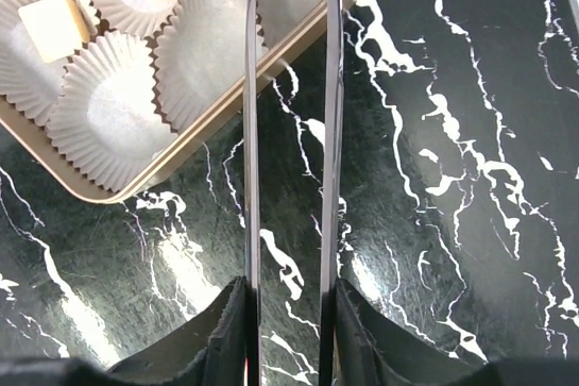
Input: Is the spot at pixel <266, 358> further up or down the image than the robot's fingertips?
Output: Down
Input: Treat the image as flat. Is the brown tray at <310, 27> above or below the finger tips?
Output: Above
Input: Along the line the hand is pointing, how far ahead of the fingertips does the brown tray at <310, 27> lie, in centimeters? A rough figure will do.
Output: 11 centimeters
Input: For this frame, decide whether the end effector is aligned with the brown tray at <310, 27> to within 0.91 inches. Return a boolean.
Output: False
